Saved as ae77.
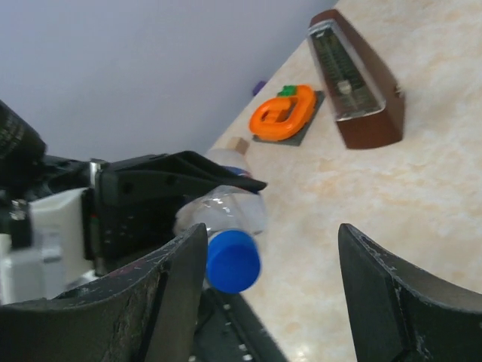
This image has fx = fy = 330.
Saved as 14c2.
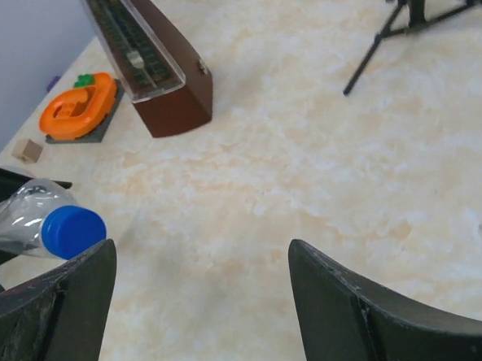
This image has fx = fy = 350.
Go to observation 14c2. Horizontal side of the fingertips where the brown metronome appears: left
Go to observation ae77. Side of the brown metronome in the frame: right.
